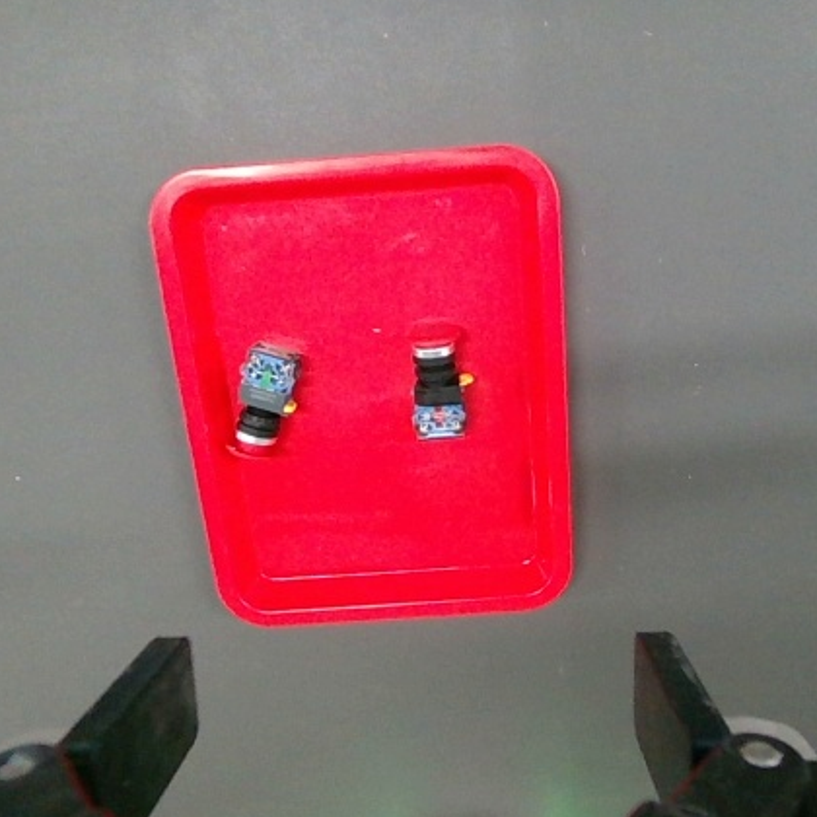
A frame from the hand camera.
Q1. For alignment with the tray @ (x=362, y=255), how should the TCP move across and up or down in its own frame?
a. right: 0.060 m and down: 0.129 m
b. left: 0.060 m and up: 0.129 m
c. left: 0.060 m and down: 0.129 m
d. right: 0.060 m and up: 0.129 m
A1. b. left: 0.060 m and up: 0.129 m

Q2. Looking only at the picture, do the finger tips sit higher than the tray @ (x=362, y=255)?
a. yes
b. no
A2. b. no

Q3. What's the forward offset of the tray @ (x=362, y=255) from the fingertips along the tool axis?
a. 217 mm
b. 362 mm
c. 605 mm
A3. b. 362 mm

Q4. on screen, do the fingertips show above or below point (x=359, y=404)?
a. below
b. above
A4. a. below

